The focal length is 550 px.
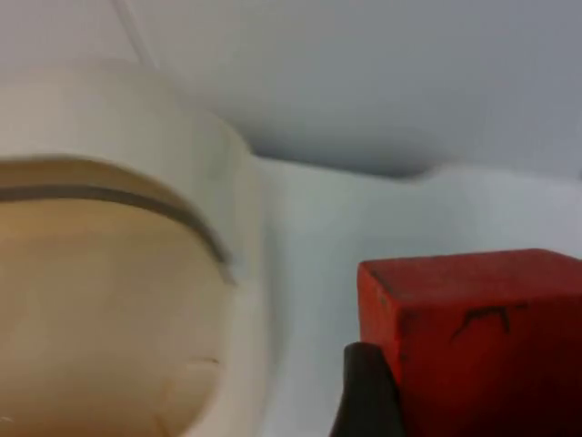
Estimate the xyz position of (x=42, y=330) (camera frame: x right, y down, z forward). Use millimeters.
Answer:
(-209, 81, 472)

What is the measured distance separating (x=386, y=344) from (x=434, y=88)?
407 mm

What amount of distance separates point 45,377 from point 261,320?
0.23 m

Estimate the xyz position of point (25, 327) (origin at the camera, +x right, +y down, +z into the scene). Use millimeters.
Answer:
(-224, 79, 474)

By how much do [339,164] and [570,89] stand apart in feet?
0.76

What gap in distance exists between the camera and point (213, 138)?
0.34m

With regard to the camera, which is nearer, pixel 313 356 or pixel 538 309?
pixel 538 309

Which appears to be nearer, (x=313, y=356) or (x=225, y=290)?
(x=225, y=290)

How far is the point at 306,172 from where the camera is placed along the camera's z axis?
54.5cm

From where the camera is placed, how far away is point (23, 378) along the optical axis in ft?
1.49

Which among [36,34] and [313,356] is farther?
[36,34]

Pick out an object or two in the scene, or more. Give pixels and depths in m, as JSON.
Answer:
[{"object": "red block", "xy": [482, 338], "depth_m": 0.094}]

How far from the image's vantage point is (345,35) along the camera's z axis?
1.447ft

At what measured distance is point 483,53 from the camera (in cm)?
42.6

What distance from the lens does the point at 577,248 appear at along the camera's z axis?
482mm

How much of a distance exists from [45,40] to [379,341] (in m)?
0.52

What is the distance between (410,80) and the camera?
46.8 centimetres

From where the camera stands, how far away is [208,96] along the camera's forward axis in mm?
545
